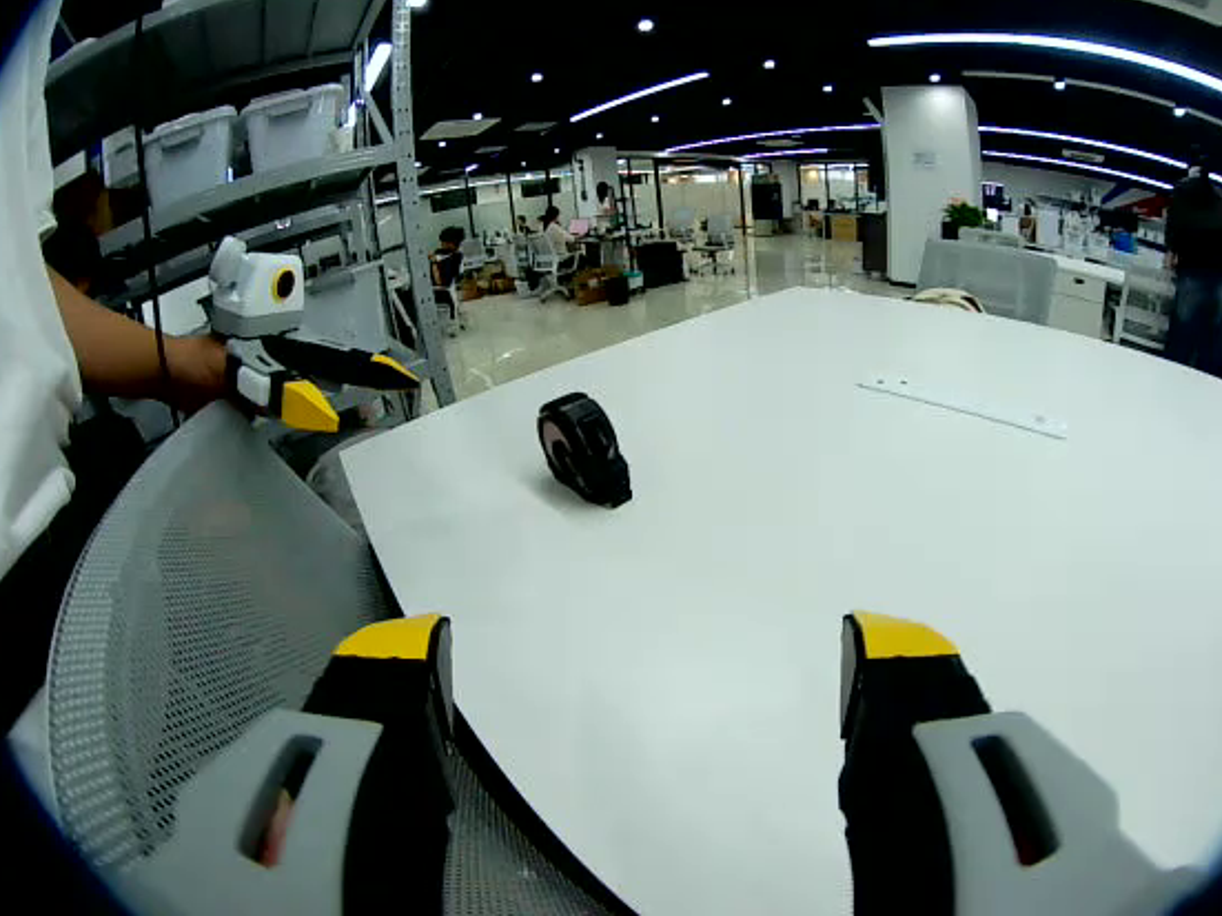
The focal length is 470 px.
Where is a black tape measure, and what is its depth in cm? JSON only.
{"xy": [575, 429], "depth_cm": 39.0}
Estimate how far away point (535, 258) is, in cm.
542.2
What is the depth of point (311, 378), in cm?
32.1
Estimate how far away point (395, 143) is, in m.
0.850
